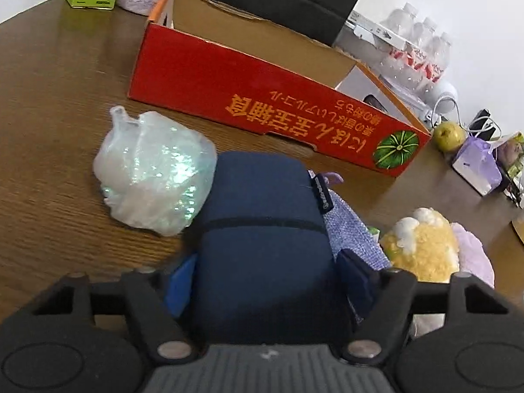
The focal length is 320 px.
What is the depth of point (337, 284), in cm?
13.4
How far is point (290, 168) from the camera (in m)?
0.201
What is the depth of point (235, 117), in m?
0.291
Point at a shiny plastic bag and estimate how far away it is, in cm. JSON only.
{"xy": [152, 165], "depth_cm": 15.2}
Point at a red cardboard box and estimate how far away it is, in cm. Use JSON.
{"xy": [215, 61], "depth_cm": 24.9}
